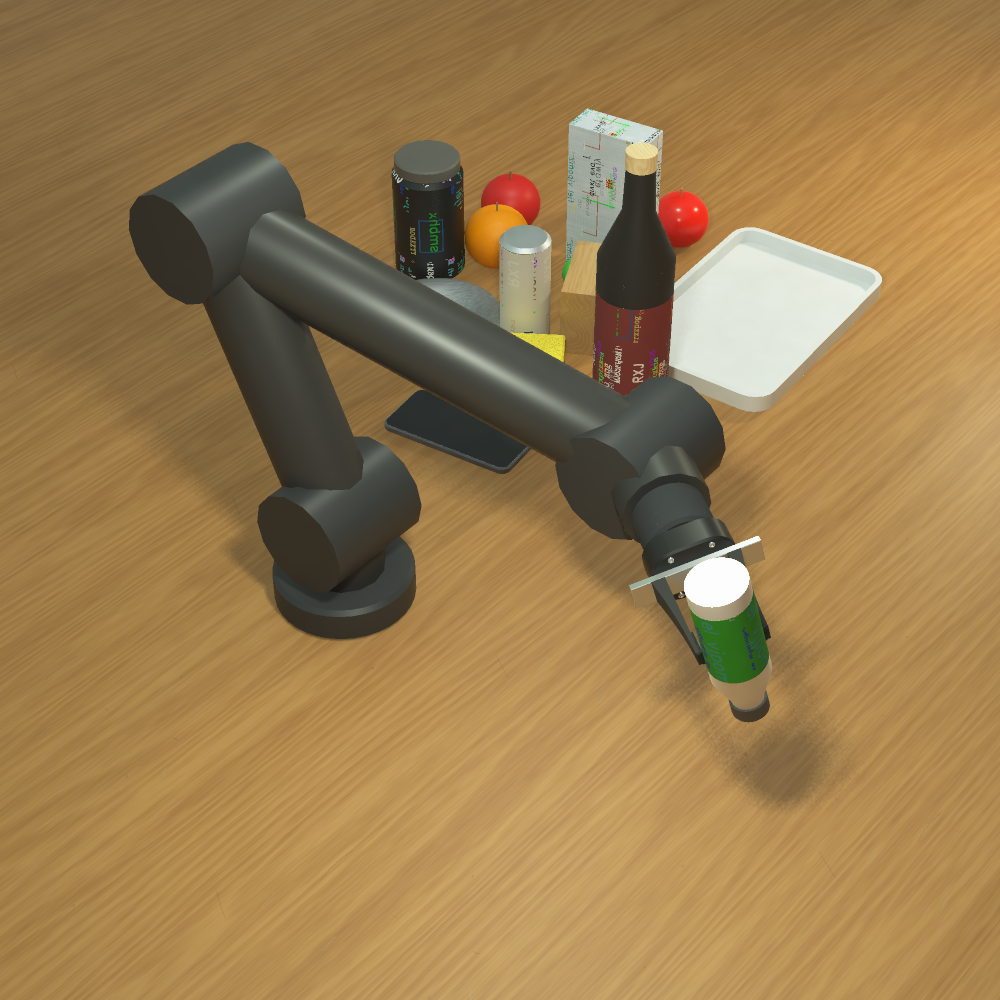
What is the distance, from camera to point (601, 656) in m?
1.679

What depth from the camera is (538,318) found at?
1.989 m

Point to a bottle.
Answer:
(634, 284)

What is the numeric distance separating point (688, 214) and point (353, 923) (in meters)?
0.989

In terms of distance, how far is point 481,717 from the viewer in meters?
1.624

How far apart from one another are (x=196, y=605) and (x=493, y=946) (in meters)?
0.462

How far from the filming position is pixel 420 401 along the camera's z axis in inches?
76.65

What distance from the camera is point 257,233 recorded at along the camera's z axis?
153.8cm

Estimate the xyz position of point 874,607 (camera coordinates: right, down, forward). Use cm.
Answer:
(33.9, 9.7, 172.5)

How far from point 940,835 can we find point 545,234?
0.755m

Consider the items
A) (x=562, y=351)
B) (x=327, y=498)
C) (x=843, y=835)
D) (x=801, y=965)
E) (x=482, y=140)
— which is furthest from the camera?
(x=482, y=140)

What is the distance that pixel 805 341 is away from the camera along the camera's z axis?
2.033m

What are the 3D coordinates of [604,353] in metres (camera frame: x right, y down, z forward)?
(0.103, -0.144, 1.871)

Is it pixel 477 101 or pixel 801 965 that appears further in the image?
pixel 477 101

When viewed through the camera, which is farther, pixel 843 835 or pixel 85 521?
pixel 85 521

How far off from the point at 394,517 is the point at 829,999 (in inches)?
21.68

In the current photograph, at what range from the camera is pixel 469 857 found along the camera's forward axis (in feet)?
4.951

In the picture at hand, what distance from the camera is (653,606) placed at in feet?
5.667

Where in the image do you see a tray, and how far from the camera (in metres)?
(762, 316), 2.069 metres
